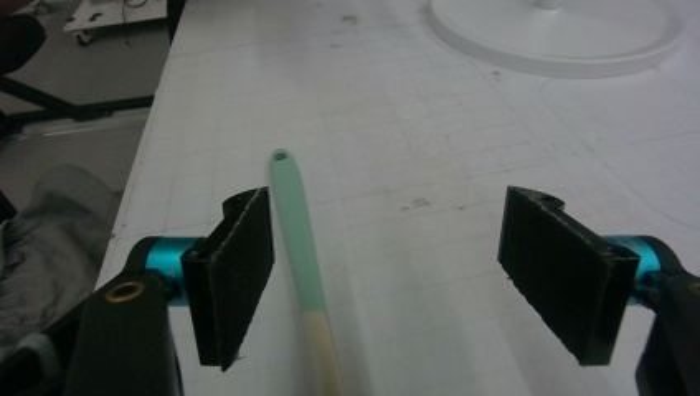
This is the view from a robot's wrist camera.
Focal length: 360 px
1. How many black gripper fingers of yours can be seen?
Two fingers
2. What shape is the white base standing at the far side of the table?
Round, like a disc
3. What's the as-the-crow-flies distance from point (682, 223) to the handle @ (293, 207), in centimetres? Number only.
19.4
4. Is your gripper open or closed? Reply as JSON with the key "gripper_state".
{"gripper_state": "open"}
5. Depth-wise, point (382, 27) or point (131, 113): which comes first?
point (382, 27)
